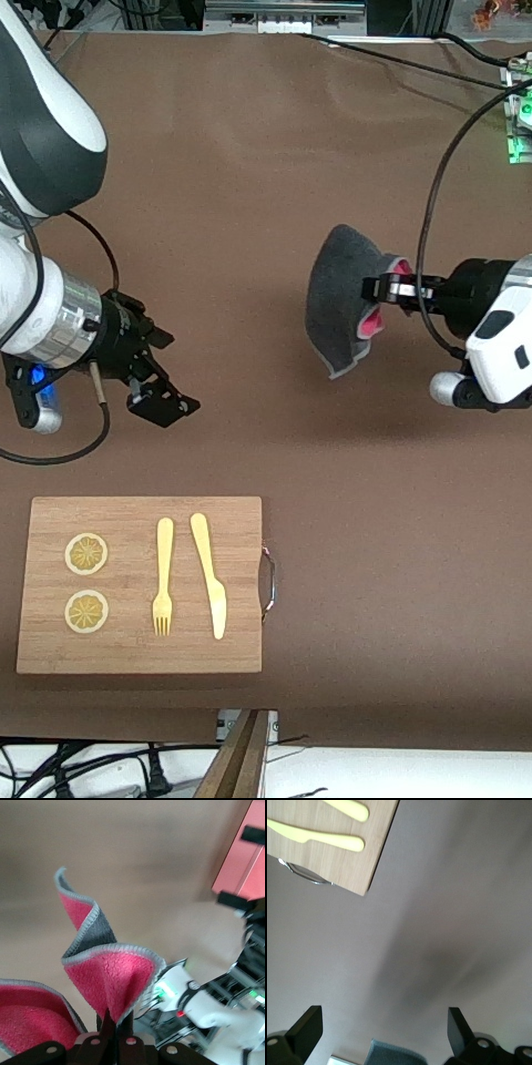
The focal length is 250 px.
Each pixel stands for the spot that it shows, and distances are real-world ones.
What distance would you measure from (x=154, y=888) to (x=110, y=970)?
55.9 centimetres

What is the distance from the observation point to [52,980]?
635mm

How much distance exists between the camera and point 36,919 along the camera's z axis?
1.663 feet

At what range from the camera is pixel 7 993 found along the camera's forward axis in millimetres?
170

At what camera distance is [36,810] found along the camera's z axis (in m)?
0.40

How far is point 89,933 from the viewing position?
16.6 centimetres

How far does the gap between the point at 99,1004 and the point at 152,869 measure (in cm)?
53.0

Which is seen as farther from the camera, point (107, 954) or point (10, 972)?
point (10, 972)

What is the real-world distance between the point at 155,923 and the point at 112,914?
18.9 centimetres

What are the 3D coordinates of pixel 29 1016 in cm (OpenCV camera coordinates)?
(-6.9, 5.6, 16.6)

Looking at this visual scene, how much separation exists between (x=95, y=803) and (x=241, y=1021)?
81.1cm

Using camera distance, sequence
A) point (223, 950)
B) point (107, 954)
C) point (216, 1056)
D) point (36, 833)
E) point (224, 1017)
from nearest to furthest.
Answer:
point (107, 954) < point (36, 833) < point (216, 1056) < point (224, 1017) < point (223, 950)

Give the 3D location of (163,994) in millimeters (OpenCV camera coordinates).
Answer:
(122, 246, 982)

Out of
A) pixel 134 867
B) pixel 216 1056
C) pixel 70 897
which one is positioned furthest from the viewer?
pixel 216 1056

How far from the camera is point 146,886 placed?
660 millimetres

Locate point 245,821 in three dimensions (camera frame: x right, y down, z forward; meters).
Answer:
(0.355, -0.349, 0.765)

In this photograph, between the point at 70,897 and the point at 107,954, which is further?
the point at 70,897

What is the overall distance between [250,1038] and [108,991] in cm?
82.1

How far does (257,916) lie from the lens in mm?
420

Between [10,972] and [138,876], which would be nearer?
[10,972]

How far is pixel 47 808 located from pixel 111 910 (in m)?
0.28

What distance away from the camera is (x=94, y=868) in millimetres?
526

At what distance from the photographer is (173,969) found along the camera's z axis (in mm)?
1000
